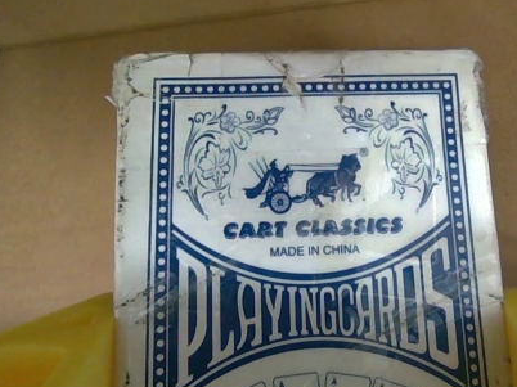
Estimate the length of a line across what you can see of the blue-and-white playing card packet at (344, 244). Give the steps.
Actual span ≈ 6.3 cm
Edges: (116, 247), (497, 243)
Apparent span = sqrt((497 - 116)^2 + (247 - 243)^2) = 381 px
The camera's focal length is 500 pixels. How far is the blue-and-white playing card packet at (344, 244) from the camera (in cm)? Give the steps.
Depth = focal length * actual span / apparent span = 500 * 6.3 / 381 = 8.3 cm
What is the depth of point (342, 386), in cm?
7.8
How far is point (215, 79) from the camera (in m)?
0.09
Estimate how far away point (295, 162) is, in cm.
8.7
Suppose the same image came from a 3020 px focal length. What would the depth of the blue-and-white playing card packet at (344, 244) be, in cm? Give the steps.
Depth = focal length * actual span / apparent span = 3020 * 6.3 / 381 = 49.9 cm
